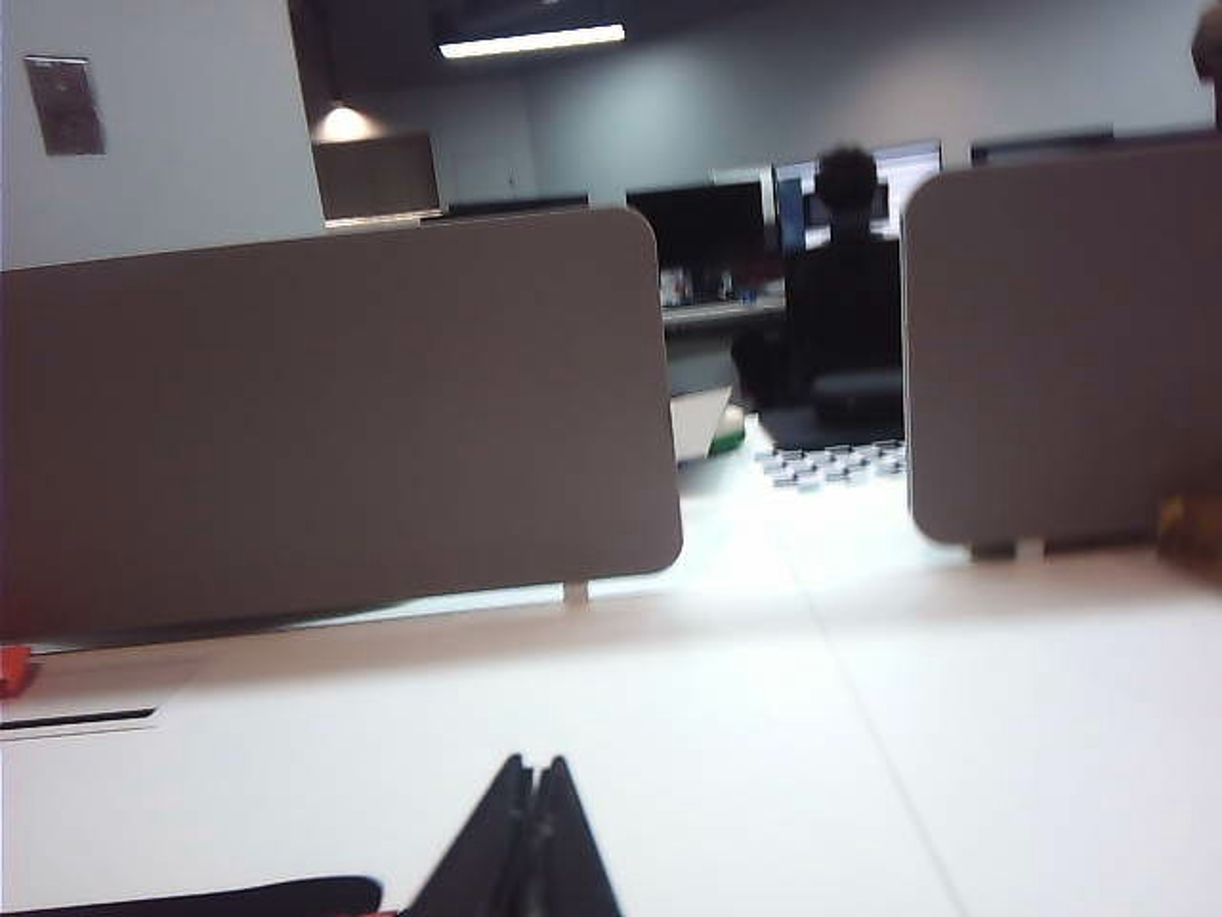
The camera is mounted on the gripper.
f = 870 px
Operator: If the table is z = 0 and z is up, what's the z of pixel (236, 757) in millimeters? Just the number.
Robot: 0
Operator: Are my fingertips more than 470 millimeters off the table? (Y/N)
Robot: N.
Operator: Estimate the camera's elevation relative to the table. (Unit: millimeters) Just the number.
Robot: 309
